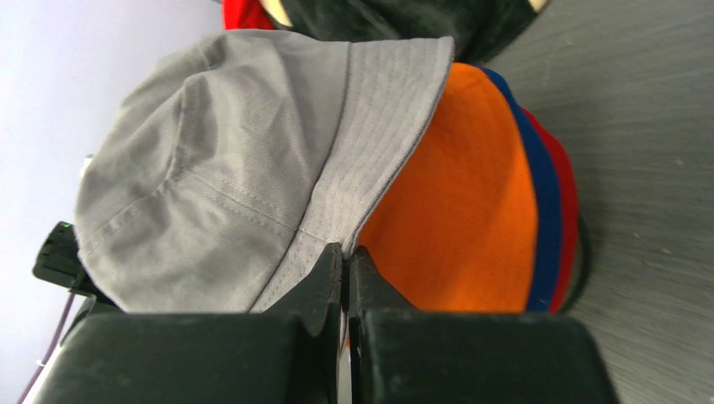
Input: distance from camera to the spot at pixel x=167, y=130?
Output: Approx. 183 millimeters
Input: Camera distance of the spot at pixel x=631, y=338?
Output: Approx. 254 millimeters
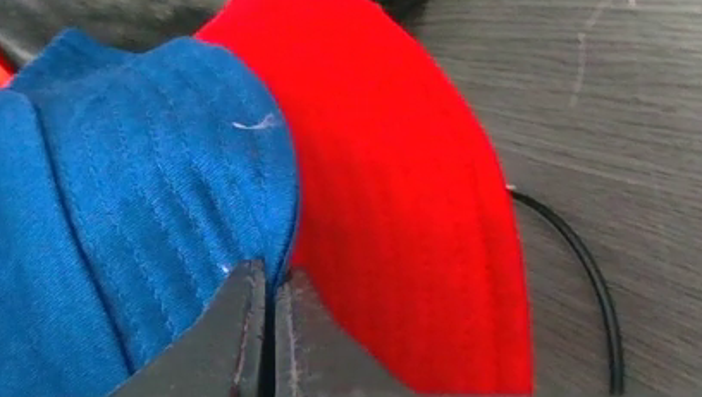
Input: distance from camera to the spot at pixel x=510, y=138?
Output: Approx. 327 millimeters
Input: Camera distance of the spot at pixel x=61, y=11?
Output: Approx. 343 millimeters
